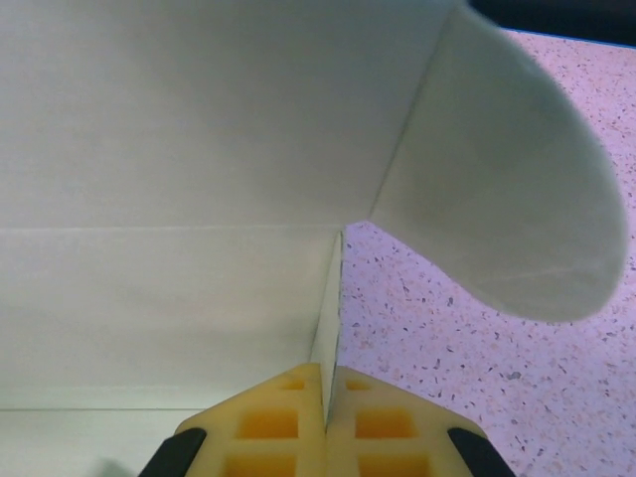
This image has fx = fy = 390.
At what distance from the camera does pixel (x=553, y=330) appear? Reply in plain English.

Maybe 20.5 centimetres.

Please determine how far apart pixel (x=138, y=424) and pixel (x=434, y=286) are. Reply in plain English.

Approximately 16.1 centimetres.

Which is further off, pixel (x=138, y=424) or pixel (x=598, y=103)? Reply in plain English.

Pixel (x=598, y=103), it's more distant.

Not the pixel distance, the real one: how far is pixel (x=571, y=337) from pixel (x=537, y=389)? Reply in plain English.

Roughly 3.6 centimetres.

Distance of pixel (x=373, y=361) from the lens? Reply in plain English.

About 19.3 centimetres.

